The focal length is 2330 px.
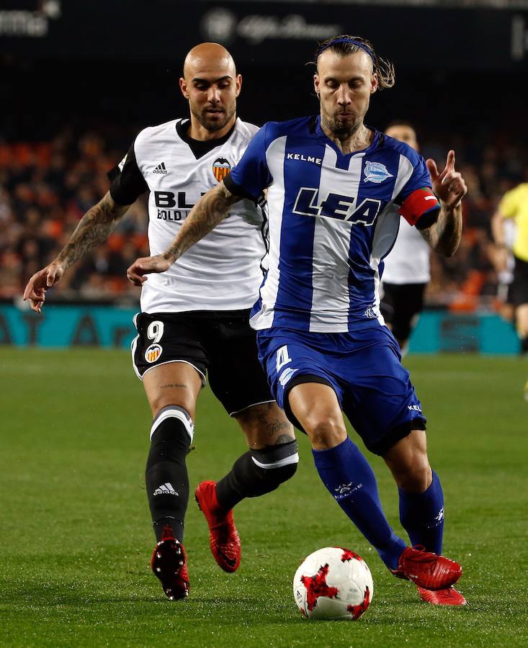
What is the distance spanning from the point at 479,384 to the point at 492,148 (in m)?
24.3

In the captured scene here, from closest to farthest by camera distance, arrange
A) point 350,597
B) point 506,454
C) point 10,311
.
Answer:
point 350,597 → point 506,454 → point 10,311

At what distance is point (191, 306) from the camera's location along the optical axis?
33.8 ft

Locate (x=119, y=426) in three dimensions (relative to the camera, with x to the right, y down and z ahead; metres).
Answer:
(-1.30, 0.92, 20.97)

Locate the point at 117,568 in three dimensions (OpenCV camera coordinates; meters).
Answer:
(-0.64, 1.06, 10.09)

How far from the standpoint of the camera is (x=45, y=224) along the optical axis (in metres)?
44.4

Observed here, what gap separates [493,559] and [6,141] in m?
41.0

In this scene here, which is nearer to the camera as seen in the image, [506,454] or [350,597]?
[350,597]

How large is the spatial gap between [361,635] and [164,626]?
68 cm

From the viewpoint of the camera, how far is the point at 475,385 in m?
29.4

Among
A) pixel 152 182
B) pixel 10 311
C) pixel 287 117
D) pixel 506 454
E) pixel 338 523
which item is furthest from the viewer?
pixel 287 117

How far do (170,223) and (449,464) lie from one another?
22.4 feet

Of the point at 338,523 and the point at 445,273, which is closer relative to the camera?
the point at 338,523

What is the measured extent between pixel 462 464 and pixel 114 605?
8.56 m

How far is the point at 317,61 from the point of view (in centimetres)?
937

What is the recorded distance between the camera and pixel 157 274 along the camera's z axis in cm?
1066

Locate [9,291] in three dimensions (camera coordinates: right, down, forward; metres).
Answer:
(-4.50, -0.58, 41.22)

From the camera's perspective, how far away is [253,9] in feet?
146

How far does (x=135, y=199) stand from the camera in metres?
10.9

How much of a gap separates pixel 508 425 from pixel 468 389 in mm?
6927

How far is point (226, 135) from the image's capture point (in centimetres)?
1070

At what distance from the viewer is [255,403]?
1041cm

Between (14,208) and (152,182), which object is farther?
(14,208)
